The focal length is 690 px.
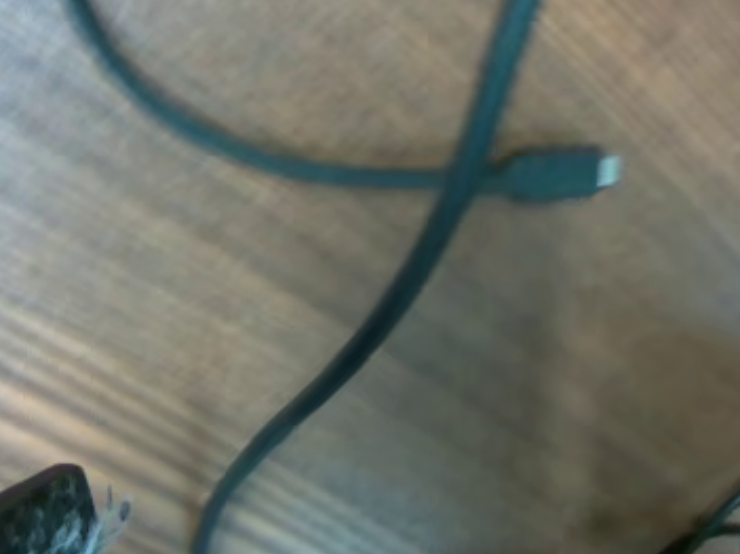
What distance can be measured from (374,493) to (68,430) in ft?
0.250

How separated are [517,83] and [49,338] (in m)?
0.119

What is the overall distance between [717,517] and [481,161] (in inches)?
5.79

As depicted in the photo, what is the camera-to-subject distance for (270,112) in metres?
0.149

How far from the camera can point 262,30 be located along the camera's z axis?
144 millimetres

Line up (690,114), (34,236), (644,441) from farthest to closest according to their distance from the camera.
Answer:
1. (644,441)
2. (690,114)
3. (34,236)

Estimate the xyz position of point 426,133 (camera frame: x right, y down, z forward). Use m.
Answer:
(0.013, -0.033, 0.157)

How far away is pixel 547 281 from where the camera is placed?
0.175 meters

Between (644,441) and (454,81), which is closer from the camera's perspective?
(454,81)

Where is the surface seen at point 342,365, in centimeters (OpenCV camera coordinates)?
(-0.6, 2.2, 17.0)

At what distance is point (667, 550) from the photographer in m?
0.213

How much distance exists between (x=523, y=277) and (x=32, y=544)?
4.85 inches

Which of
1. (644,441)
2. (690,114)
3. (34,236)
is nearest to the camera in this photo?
(34,236)

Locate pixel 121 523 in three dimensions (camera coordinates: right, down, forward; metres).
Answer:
(-0.059, 0.060, 0.171)

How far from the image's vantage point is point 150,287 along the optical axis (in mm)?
155

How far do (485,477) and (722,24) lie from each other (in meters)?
0.135

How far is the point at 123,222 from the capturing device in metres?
0.150

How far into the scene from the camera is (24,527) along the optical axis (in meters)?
0.083

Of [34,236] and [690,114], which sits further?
[690,114]

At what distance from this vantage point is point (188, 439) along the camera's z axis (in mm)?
168

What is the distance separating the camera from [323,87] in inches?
5.89

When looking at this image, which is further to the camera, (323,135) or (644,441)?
(644,441)

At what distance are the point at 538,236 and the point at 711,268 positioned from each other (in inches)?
2.19
